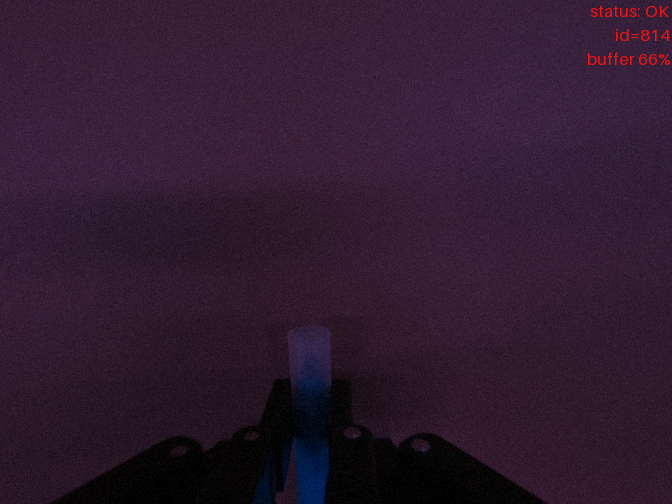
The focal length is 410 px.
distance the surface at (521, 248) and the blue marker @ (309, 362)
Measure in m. Approximately 0.090 m
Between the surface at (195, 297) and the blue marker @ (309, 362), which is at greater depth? The surface at (195, 297)
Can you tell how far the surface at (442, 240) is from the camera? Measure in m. Approximately 0.155 m
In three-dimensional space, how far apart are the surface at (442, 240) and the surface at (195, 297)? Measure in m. Approximately 0.099 m
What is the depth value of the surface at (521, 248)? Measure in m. Approximately 0.154 m
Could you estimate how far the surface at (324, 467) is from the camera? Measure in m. Approximately 0.145 m
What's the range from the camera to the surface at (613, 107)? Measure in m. Approximately 0.144 m
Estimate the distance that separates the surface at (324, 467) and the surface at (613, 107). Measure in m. Approximately 0.165 m
